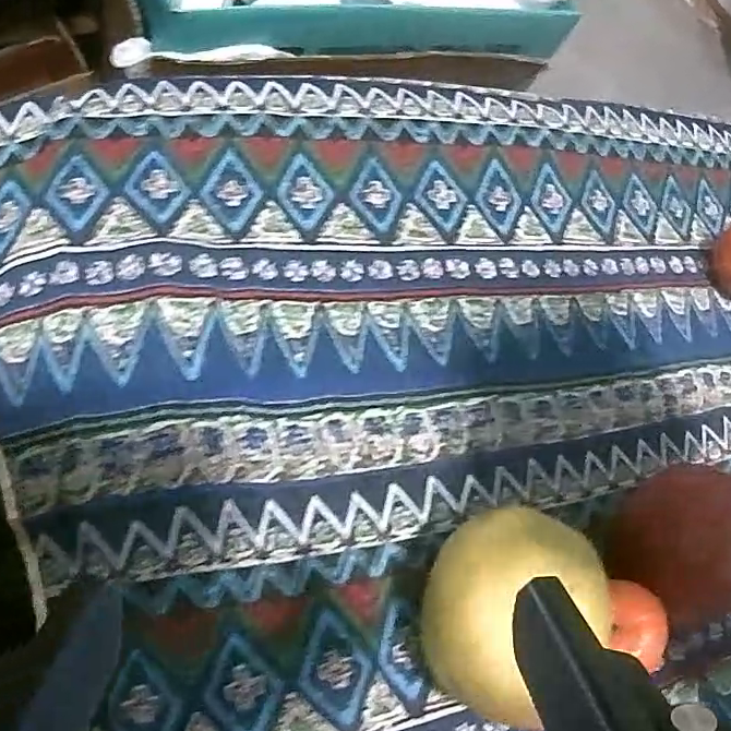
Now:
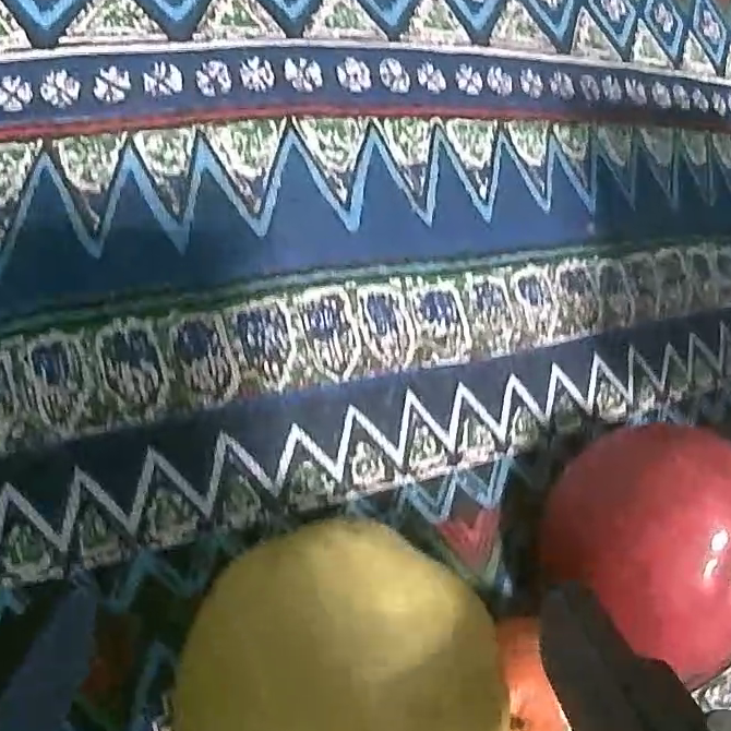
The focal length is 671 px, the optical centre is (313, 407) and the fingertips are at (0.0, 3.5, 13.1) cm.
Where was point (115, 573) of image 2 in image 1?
[374, 552]
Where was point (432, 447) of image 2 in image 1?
[546, 491]
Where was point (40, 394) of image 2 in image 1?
[332, 447]
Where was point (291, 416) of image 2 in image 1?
[468, 469]
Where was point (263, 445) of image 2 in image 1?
[453, 485]
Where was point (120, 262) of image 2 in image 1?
[368, 377]
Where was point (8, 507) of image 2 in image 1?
[314, 510]
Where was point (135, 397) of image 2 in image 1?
[383, 453]
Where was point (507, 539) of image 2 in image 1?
[596, 546]
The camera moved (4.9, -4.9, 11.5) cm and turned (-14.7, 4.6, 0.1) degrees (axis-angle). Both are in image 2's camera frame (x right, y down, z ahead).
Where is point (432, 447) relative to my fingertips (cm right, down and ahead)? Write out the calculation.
Same point in image 1: (546, 491)
Lens distortion: small
With the camera's turn undone = (546, 491) rotated by (14.7, -4.6, -0.1) degrees = (487, 318)
Disparity in y = 318 - 447 = -129 px
Pixels from centre = 318 - 407 = -89 px
Depth = (focal length * move down - pixels from centre * move ahead) / disparity = (671 * (-4.9) - (-89) * 11.5) / (-129) = (-3287.9 - (-1023.5)) / (-129) = -2264.4 / (-129) = 17.6 cm
Right of the camera = (x - centre x) * depth / focal length = (432 - 313) * 17.6 / 671 = 3.1 cm
Down from the camera = (y - centre y) * depth / focal length = (447 - 407) * 17.6 / 671 = 1.0 cm
Offset = (right, down, depth) - fingertips = (3.1, 1.0, 17.6) - (0.0, 3.5, 13.1) = (3.1, -2.5, 4.5) cm
Is that point where the fingertips would close? no
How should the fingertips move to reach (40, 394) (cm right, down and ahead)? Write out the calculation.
Same point in image 1: (332, 447)
Lens distortion: noticeable, but triangulation still works here
With the camera's turn undone = (332, 447) rotated by (14.7, -4.6, -0.1) degrees = (278, 273)
Disparity in x = 278 - 40 = 238 px
Pixels from centre = 278 - 313 = -35 px
Depth = (focal length * move right - pixels from centre * move ahead) / disparity = (671 * 4.9 - (-35) * 11.5) / 238 = (3287.9 - (-402.5)) / 238 = 3690.4 / 238 = 15.5 cm
Right of the camera: about -6.7 cm
Down from the camera: about -0.3 cm
Offset = (right, down, depth) - fingertips = (-6.7, -0.3, 15.5) - (0.0, 3.5, 13.1) = (-6.7, -3.8, 2.4) cm
Is that point where the fingertips would close? no
